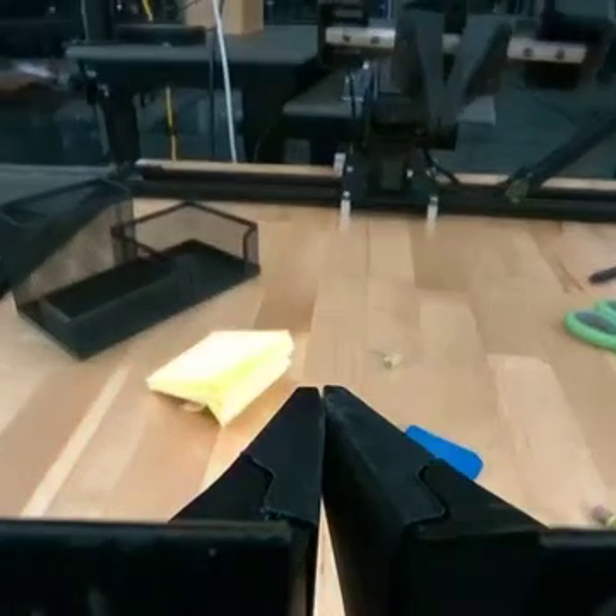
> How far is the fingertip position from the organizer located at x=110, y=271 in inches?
16.6 in
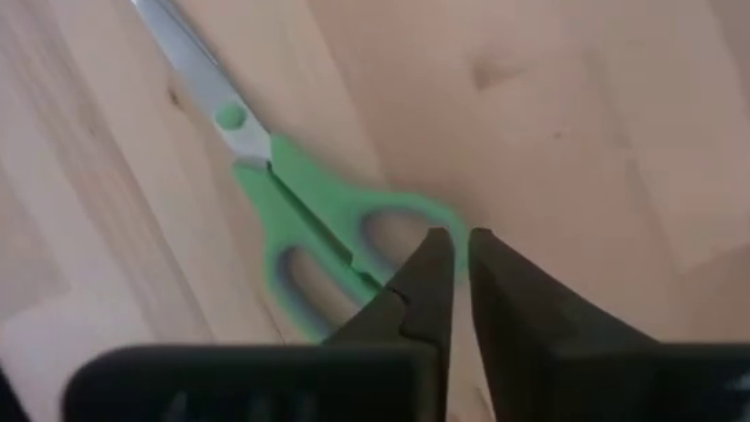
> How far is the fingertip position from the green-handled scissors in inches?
3.2 in
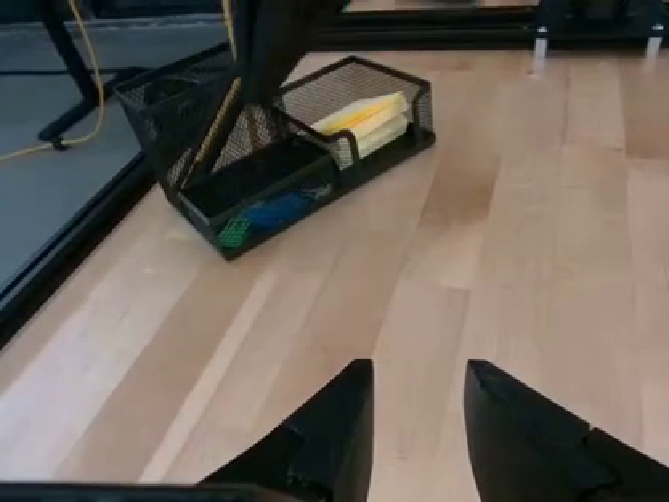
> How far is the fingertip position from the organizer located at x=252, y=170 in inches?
12.9 in
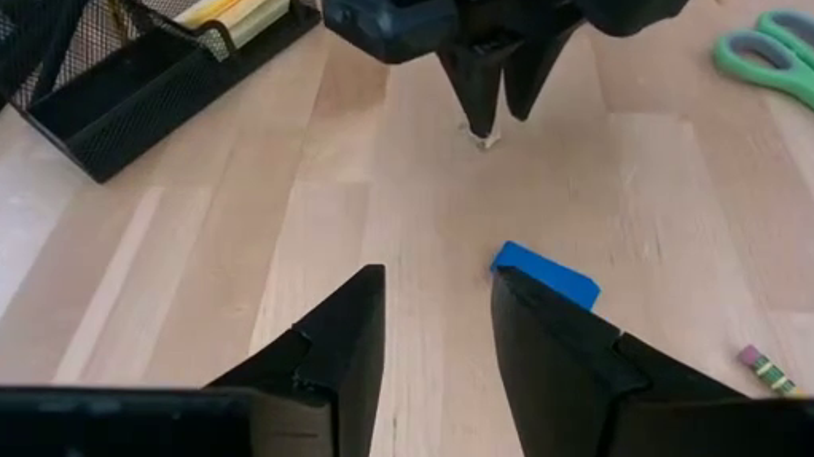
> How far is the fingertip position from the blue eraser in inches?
6.2 in
